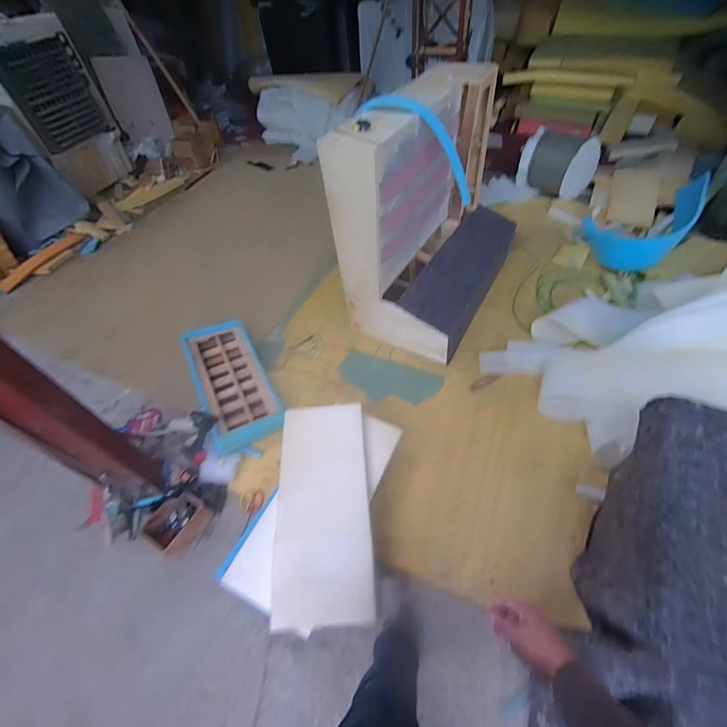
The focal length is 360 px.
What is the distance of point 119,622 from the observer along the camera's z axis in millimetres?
1321

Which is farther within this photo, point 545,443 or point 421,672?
point 545,443

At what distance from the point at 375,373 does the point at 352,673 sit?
1.233m

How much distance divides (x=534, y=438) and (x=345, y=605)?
0.989 meters

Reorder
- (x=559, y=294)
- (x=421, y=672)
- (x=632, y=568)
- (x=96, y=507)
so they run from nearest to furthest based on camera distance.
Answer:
(x=632, y=568) < (x=421, y=672) < (x=96, y=507) < (x=559, y=294)

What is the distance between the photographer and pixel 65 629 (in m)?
1.324

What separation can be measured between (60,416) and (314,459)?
0.851m

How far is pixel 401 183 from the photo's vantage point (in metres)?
1.513

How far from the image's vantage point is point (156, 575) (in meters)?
1.372

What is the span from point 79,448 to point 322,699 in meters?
1.160

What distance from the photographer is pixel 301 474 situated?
4.565 feet

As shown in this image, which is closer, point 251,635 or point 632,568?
point 632,568

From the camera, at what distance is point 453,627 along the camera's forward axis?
1186 millimetres

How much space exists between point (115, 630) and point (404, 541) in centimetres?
109.0

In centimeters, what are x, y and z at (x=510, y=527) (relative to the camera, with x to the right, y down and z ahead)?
(56.5, 62.6, 137.6)

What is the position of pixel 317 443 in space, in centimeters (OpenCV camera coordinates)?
(-18.4, 32.3, 145.8)

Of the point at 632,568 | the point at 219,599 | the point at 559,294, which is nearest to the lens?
the point at 632,568

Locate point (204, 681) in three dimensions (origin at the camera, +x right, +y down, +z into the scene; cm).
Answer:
(-51.3, 103.2, 118.1)

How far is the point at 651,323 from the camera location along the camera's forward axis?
178.7 centimetres

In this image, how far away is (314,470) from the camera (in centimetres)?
140.6

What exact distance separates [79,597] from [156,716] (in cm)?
52.4

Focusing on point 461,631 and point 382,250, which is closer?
point 461,631

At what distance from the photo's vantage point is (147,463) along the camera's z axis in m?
1.525
